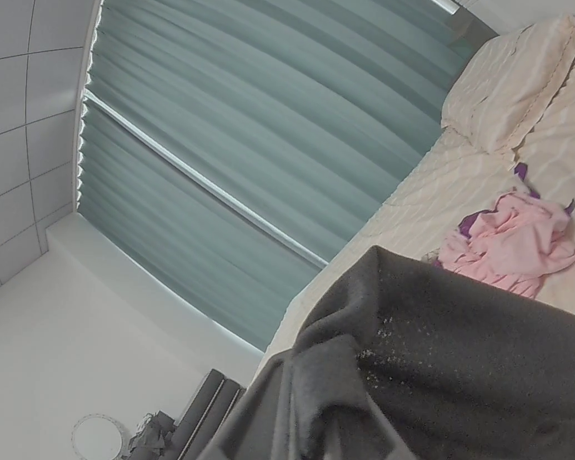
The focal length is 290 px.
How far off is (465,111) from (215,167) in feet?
5.605

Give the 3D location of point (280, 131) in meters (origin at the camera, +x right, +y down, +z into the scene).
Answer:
(-0.048, -0.619, 1.758)

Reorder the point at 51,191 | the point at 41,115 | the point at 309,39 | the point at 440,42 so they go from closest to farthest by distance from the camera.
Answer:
1. the point at 440,42
2. the point at 309,39
3. the point at 41,115
4. the point at 51,191

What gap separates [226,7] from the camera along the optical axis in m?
1.424

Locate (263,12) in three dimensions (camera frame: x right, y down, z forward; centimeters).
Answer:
(-15.1, -125.0, 138.9)

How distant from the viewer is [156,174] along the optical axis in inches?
90.41

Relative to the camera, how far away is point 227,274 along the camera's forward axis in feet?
8.623

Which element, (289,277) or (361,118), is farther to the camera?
(289,277)

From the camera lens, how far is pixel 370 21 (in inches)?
49.60

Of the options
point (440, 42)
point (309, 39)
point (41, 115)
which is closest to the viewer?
point (440, 42)

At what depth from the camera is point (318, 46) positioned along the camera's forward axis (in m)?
1.412

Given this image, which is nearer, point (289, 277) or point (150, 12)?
point (150, 12)

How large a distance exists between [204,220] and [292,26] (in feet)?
5.327

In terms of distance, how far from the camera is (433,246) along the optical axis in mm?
716

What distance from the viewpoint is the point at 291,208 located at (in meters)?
2.031

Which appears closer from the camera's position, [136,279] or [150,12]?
[150,12]

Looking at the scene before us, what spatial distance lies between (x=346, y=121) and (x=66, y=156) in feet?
8.978

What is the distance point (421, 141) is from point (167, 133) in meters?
1.805

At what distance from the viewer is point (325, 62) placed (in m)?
1.449

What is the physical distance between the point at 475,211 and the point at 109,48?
2628 mm

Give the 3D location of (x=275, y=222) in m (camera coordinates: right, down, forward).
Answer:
(-0.092, -0.055, 2.143)

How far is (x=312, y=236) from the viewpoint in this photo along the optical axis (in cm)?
210.4

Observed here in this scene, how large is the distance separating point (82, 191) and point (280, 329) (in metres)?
2.705
